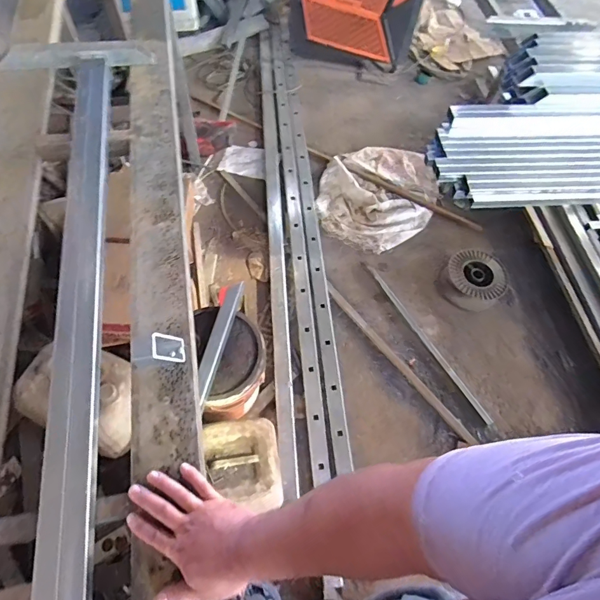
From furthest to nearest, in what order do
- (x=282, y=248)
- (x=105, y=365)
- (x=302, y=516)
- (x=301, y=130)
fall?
(x=301, y=130), (x=282, y=248), (x=105, y=365), (x=302, y=516)

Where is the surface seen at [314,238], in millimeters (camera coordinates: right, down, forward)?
(62, -259, 1720)

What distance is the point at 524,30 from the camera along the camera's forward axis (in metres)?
1.33

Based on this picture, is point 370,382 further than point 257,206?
No

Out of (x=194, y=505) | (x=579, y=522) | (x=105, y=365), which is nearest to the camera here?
(x=579, y=522)

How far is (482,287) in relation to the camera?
165.1 cm

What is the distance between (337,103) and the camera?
2077 mm

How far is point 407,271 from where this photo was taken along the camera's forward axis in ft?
5.61

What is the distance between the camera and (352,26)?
6.708 ft

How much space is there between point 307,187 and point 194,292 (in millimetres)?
714

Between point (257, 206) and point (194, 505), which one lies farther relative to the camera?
point (257, 206)

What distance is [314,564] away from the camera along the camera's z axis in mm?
430

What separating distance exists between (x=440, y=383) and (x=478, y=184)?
2.464 ft

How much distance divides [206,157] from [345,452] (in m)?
1.39

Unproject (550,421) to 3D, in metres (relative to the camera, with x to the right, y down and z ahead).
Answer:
(0.916, 0.442, 1.505)

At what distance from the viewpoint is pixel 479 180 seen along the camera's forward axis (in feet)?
3.57

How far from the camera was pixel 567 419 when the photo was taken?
1.50 meters

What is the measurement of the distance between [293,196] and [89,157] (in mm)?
1092

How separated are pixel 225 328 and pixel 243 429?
10.90 inches

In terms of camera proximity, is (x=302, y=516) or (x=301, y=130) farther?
(x=301, y=130)

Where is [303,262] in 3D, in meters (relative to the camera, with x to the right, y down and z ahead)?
(0.014, -0.152, 1.658)

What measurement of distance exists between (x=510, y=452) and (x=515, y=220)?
178.8 centimetres

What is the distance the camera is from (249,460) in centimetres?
103.9
